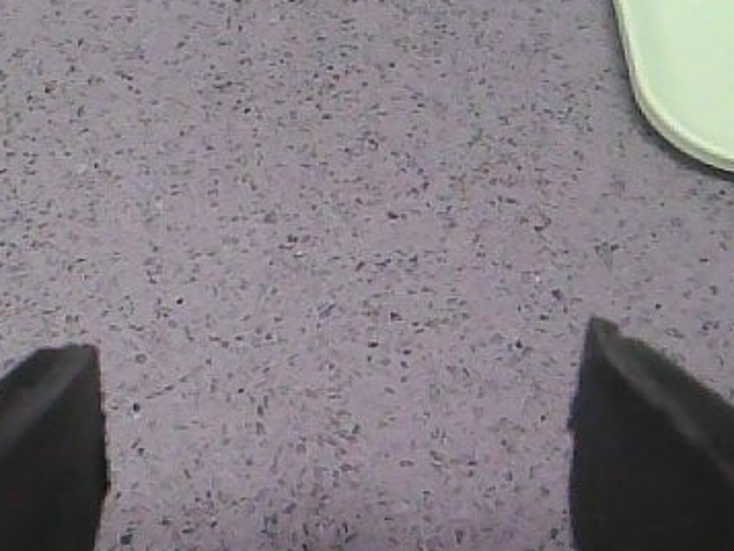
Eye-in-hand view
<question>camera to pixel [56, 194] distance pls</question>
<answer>29.2 cm.</answer>
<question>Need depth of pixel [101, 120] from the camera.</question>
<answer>30.7 cm.</answer>
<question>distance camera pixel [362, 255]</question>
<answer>29.3 cm.</answer>
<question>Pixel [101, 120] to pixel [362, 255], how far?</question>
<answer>9.2 cm.</answer>
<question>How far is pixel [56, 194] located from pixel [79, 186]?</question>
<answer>0.7 cm.</answer>
